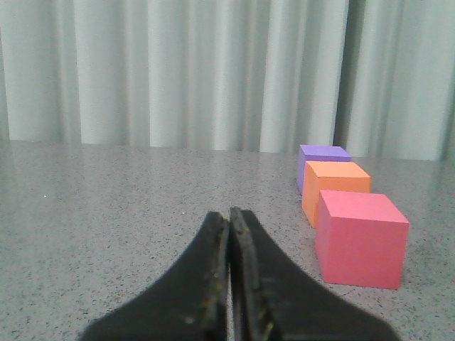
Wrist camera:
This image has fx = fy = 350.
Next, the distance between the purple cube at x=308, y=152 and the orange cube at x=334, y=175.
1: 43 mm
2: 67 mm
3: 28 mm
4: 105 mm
4
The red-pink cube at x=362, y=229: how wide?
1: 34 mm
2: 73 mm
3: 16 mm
2
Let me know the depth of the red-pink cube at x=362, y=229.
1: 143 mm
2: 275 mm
2
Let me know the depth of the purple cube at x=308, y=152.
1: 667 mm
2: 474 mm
2
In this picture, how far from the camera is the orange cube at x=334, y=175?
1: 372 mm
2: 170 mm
1
